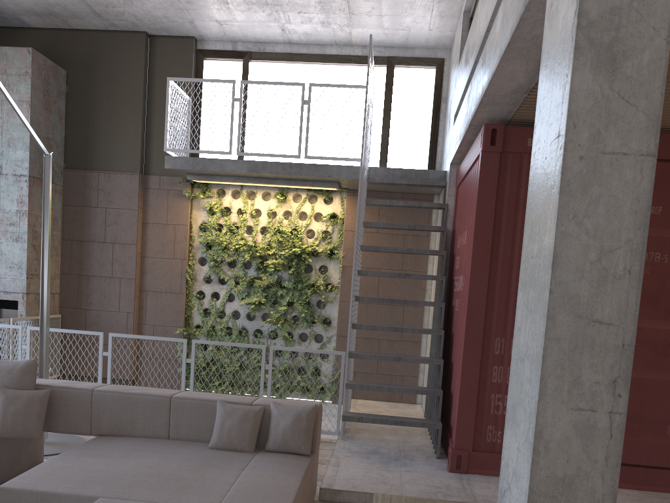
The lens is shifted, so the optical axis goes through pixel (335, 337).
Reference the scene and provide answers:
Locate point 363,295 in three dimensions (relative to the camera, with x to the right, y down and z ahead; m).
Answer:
(0.41, -0.62, 8.23)

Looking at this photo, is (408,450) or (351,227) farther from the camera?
(351,227)

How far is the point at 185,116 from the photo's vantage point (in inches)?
319

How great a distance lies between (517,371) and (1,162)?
25.4ft

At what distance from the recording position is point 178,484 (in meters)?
3.46

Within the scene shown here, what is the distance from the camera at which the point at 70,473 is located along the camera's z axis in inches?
139

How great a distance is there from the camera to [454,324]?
6.13 m

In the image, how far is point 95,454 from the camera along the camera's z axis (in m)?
3.92

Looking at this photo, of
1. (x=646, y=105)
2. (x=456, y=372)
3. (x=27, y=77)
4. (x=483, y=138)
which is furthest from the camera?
(x=27, y=77)

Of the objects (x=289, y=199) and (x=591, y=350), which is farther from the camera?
(x=289, y=199)

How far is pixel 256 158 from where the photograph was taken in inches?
332

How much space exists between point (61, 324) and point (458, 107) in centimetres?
637

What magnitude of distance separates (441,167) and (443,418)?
3.64 metres

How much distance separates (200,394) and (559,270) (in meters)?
3.10

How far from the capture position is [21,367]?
14.1 ft

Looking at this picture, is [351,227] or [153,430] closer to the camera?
[153,430]

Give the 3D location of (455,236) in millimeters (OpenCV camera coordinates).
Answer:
(1400, -1173, 6652)

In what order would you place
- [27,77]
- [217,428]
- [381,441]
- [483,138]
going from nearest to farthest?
[217,428] → [483,138] → [381,441] → [27,77]

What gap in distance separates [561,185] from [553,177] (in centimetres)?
11

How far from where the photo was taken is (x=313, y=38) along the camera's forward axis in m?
8.02

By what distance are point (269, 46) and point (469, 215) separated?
459cm

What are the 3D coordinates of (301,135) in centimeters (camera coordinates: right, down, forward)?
(-43, -259, 732)

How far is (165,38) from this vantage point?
325 inches
